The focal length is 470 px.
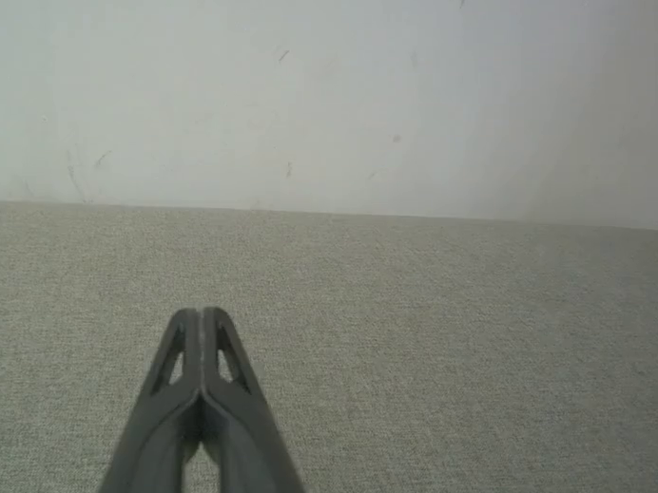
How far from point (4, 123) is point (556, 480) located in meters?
0.59

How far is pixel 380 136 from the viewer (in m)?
0.60

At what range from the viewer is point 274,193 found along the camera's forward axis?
61.0cm

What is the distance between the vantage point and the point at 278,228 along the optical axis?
418 millimetres

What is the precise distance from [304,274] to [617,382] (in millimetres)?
200

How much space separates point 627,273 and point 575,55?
11.34 inches

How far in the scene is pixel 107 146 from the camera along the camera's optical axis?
52.1cm

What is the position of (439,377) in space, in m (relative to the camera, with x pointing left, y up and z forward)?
(-0.061, -0.075, 0.286)

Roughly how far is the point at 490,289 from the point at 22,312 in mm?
330

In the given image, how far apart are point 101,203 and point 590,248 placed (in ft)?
1.75

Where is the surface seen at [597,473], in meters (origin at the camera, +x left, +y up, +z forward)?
(-0.129, -0.111, 0.257)

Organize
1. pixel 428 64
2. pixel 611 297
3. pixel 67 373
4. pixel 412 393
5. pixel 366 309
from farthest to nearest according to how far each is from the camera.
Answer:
1. pixel 428 64
2. pixel 611 297
3. pixel 366 309
4. pixel 412 393
5. pixel 67 373

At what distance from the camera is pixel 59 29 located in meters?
0.44

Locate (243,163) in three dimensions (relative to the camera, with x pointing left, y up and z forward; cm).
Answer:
(10.5, 10.3, 57.7)

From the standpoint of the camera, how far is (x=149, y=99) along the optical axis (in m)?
0.50

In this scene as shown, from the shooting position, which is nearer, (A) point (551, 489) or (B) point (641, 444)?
(A) point (551, 489)

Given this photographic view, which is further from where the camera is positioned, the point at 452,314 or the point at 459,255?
the point at 459,255

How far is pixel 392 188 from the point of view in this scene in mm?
651

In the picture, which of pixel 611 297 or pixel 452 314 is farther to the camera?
pixel 611 297

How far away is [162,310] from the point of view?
0.28 metres

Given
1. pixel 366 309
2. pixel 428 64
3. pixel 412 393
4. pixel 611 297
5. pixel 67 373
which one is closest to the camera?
pixel 67 373

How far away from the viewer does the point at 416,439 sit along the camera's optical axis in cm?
24.6

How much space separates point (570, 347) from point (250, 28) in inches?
16.09
